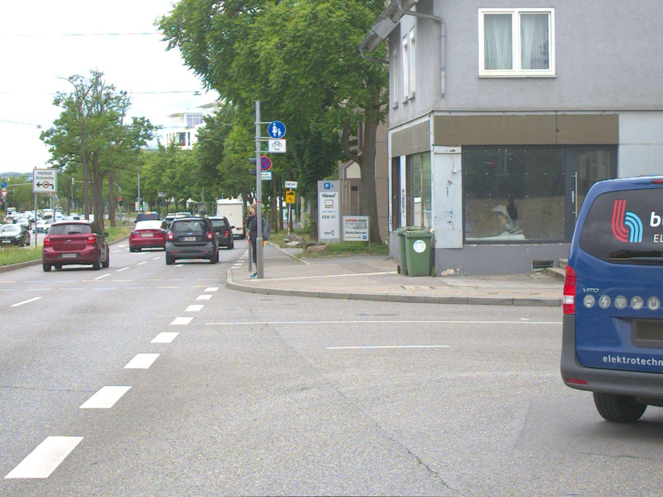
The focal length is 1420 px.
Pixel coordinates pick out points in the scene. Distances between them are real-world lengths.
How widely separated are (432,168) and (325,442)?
2525 cm

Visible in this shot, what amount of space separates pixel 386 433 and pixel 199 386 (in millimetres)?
3126

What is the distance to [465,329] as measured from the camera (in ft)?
64.7

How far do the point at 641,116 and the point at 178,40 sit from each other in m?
23.6

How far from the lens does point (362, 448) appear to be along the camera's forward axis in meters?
9.50

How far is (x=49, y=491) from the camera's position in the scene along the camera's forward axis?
7.90 metres

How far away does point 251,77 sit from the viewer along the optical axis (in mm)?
47762

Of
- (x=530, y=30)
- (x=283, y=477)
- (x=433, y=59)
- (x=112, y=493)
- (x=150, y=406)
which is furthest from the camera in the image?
(x=433, y=59)

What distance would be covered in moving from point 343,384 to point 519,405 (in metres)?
1.82

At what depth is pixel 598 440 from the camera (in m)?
10.1

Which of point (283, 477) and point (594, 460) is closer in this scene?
point (283, 477)

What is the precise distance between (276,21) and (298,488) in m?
40.2

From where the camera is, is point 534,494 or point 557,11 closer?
point 534,494

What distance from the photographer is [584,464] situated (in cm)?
897

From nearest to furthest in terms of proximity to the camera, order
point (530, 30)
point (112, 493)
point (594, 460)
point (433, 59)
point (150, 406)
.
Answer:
1. point (112, 493)
2. point (594, 460)
3. point (150, 406)
4. point (530, 30)
5. point (433, 59)

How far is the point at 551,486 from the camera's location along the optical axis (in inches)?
322

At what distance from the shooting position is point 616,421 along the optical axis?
1039 cm

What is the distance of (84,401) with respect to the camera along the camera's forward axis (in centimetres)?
1179

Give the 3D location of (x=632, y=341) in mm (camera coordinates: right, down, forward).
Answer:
(2033, 627, 9612)

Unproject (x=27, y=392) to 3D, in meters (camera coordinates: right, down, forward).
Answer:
(-2.64, 1.24, 12.34)

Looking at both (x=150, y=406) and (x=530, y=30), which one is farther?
(x=530, y=30)

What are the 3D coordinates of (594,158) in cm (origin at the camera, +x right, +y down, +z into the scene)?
(582, -198, 3141)

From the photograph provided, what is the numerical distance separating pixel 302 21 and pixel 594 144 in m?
17.3
